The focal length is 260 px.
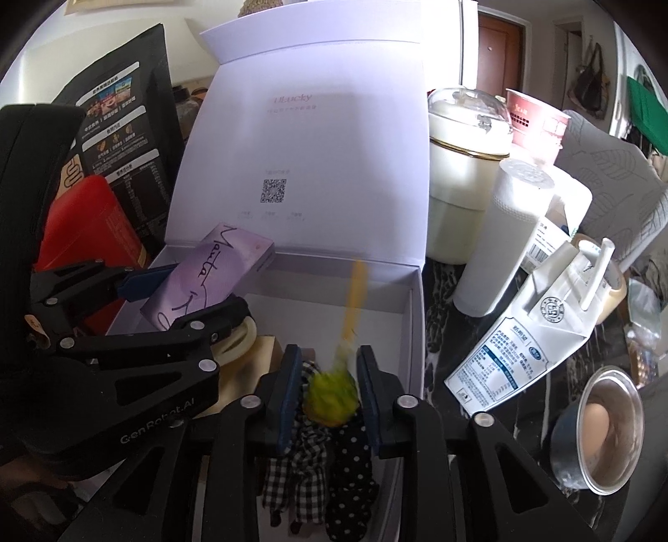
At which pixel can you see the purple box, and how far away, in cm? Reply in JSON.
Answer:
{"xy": [209, 275], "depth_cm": 15.2}

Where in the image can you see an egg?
(597,430)

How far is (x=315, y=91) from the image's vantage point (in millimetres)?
174

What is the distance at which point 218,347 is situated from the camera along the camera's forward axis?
0.140 meters

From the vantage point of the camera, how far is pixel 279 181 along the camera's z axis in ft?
0.590

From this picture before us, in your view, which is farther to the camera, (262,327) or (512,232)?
(262,327)

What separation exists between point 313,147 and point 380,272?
4.17 inches

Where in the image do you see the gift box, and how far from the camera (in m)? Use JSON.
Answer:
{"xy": [413, 317], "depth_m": 0.159}

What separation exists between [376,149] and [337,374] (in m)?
0.151

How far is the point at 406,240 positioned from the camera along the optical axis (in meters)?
0.164

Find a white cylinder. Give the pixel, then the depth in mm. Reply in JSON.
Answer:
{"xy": [501, 233], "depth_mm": 139}

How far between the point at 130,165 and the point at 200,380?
0.234 m

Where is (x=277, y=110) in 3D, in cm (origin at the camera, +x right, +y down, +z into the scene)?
(-4.3, -14.9, 18.0)

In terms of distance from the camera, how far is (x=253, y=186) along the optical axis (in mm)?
184

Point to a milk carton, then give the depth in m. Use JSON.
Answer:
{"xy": [522, 354], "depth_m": 0.093}

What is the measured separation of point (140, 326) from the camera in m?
0.180

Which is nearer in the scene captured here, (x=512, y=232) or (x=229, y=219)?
(x=512, y=232)

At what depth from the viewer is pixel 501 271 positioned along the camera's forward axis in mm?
158

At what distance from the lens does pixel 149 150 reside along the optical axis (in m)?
0.177

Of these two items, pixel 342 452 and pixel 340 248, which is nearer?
pixel 342 452

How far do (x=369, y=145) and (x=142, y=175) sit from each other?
215 millimetres

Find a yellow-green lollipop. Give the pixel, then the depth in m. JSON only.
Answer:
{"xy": [330, 396], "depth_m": 0.098}

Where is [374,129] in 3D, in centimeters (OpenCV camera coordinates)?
(3.4, -11.6, 16.4)
